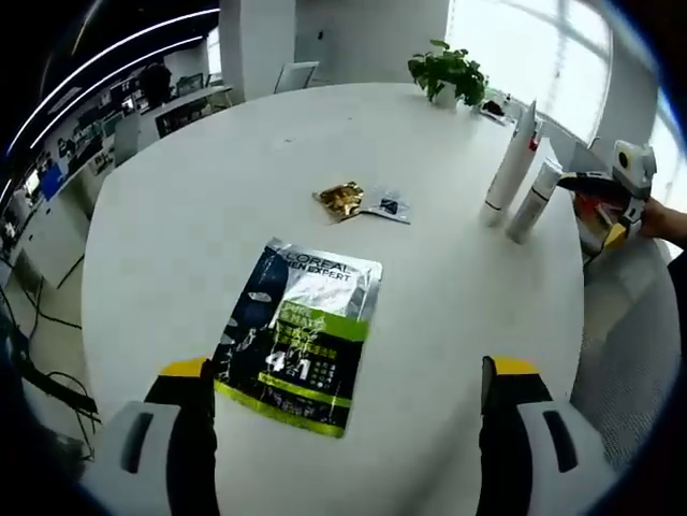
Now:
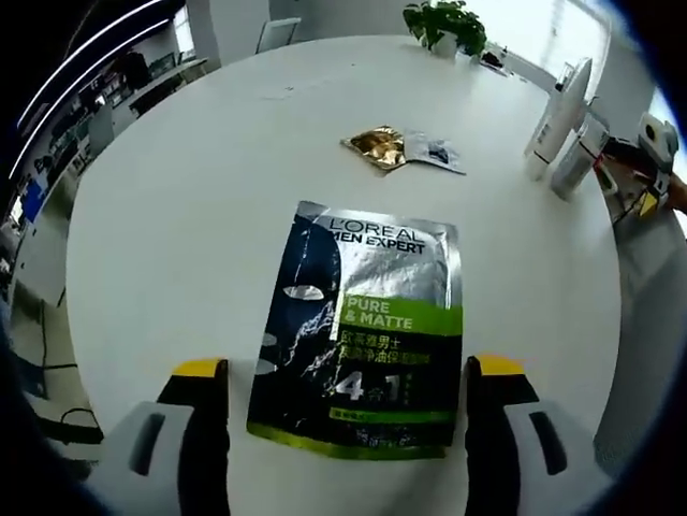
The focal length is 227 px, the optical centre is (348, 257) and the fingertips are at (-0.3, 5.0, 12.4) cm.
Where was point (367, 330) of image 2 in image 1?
[294, 326]
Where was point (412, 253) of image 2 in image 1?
[340, 280]
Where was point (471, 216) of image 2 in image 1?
[405, 257]
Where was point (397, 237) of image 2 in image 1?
[331, 268]
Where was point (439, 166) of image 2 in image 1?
[386, 216]
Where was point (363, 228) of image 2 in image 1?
[308, 260]
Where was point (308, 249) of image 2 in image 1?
[268, 271]
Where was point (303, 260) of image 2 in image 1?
[263, 277]
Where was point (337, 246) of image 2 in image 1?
[287, 271]
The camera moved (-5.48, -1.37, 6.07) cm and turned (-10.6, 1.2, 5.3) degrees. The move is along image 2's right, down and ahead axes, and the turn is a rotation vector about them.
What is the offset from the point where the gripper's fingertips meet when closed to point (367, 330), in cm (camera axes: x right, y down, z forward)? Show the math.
Match in image 1: (294, 326)
Lens distortion: small
Corrected for the turn = (294, 326) rotated by (10.6, -1.2, -5.3) degrees = (296, 287)
Disparity in x = 296 - 367 = -71 px
Pixels from centre = 296 - 348 = -52 px
Depth = (focal length × move right - pixels from centre × move ahead) / disparity = (227 × (-5.48) - (-52) × 6.07) / (-71) = (-1243.96 - (-315.64)) / (-71) = -928.32 / (-71) = 13.1 cm
Right of the camera ≈ 1.1 cm
Down from the camera ≈ 4.4 cm
From the fingertips = (right, down, depth) - fingertips = (1.1, 4.4, 13.1) - (-0.3, 5.0, 12.4) = (1.4, -0.6, 0.7) cm
Would the fingertips close on that exact spot? maybe
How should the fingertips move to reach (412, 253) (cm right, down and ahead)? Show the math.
Match in image 1: (340, 280)
Lens distortion: small
Corrected for the turn = (340, 280) rotated by (10.6, -1.2, -5.3) degrees = (335, 239)
Disparity in x = 335 - 412 = -77 px
Pixels from centre = 335 - 348 = -13 px
Depth = (focal length × move right - pixels from centre × move ahead) / disparity = (227 × (-5.48) - (-13) × 6.07) / (-77) = (-1243.96 - (-78.91)) / (-77) = -1165.05 / (-77) = 15.1 cm
Right of the camera = (x - centre x) × depth / focal length = (412 - 348) × 15.1 / 227 = 4.3 cm
Down from the camera = (y - centre y) × depth / focal length = (253 - 257) × 15.1 / 227 = -0.3 cm
From the fingertips = (right, down, depth) - fingertips = (4.3, -0.3, 15.1) - (-0.3, 5.0, 12.4) = (4.6, -5.3, 2.7) cm
Would the fingertips close on that exact spot? no
